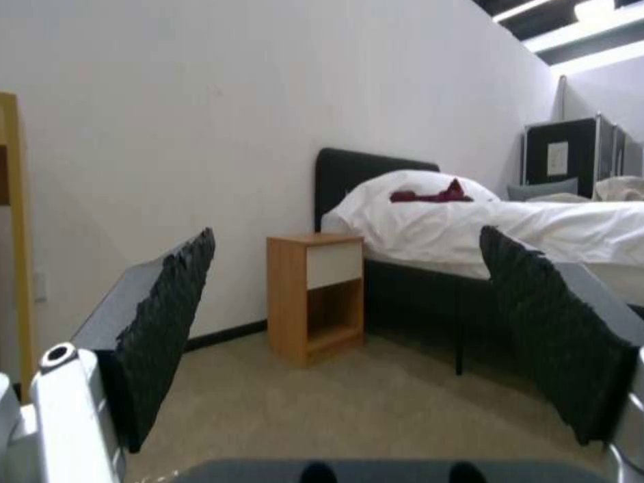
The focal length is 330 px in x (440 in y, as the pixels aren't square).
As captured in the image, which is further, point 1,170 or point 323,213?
point 323,213

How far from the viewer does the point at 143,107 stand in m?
1.519

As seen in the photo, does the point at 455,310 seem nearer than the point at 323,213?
Yes

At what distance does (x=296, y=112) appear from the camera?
2047 mm

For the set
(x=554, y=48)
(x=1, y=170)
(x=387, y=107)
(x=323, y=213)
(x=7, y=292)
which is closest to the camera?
(x=1, y=170)

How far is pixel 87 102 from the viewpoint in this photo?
1390 millimetres

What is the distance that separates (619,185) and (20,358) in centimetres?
209.1

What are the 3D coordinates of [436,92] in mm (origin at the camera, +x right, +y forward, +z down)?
(1036, 2977, -1006)

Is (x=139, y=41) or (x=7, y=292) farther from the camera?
(x=139, y=41)

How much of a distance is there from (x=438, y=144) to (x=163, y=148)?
236.6 cm

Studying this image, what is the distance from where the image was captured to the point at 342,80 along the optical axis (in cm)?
226.2

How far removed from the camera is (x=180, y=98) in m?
1.618

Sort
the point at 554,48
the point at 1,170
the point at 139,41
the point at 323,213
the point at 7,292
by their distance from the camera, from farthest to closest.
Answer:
1. the point at 554,48
2. the point at 323,213
3. the point at 139,41
4. the point at 7,292
5. the point at 1,170

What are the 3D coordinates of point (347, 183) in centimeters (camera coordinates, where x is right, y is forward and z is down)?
(17.9, 227.3, -30.0)

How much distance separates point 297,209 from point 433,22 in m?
1.891

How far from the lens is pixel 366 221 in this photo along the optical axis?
1.799 m

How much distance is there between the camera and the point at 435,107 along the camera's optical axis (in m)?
2.977

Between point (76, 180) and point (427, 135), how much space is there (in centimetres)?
254.8

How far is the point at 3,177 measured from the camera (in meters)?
1.051

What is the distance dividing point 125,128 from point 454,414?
5.343 ft

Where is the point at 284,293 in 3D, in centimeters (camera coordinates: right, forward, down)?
(-17.6, 159.9, 18.9)

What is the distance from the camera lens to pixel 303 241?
148.5 centimetres

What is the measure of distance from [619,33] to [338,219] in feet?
20.079
